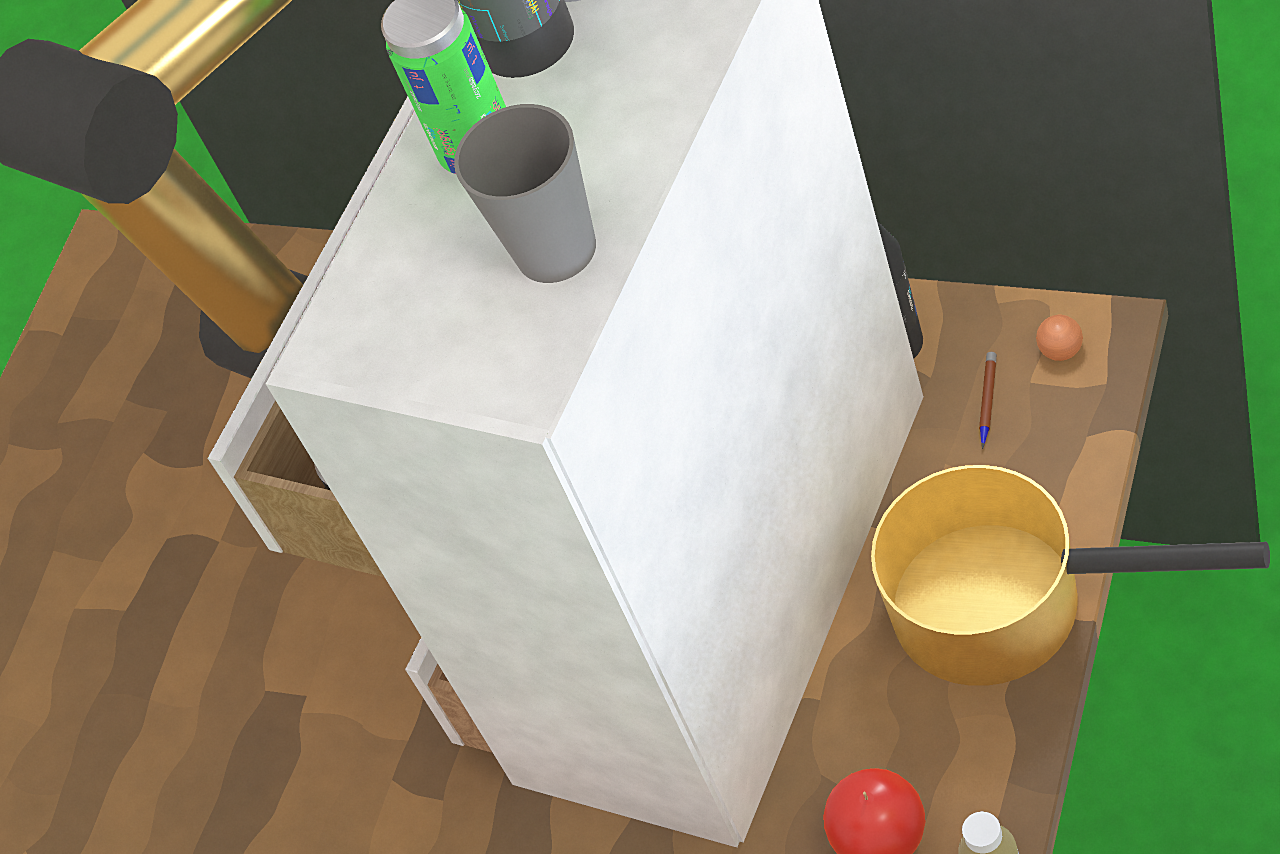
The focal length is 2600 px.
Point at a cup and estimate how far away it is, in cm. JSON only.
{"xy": [518, 165], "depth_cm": 179.7}
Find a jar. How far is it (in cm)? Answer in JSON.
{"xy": [440, 70], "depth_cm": 178.7}
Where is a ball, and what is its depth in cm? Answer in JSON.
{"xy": [1059, 337], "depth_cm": 240.0}
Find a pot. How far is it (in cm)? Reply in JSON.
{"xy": [1001, 572], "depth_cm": 231.4}
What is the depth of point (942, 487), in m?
2.295
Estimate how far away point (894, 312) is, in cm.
232.3
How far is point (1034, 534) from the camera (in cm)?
232.5
